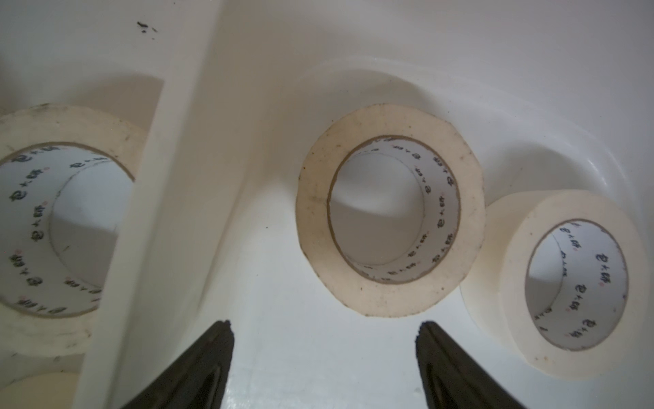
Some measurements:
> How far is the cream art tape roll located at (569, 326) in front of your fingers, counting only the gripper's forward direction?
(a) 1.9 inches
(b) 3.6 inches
a
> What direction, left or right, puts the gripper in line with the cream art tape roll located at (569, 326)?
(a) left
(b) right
b
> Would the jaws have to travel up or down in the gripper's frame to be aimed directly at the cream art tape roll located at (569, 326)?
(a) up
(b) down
b
